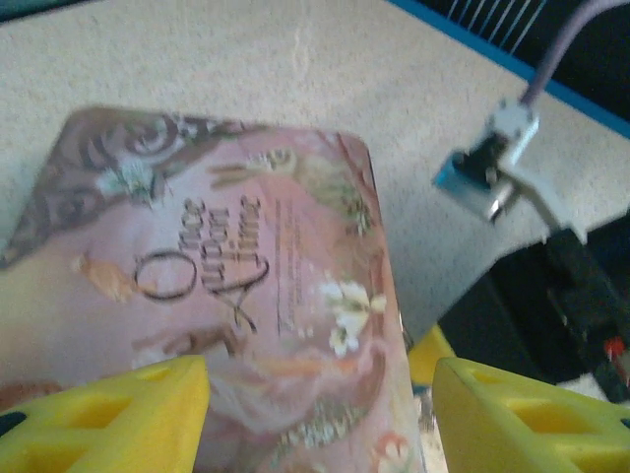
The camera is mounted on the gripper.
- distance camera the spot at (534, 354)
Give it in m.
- 0.169 m.
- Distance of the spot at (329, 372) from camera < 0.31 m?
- Yes.
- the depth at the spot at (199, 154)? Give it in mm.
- 216 mm.
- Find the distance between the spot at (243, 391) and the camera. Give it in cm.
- 15.1 cm.
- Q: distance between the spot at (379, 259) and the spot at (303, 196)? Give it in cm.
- 5.4 cm.
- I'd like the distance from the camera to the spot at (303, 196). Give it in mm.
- 213 mm.
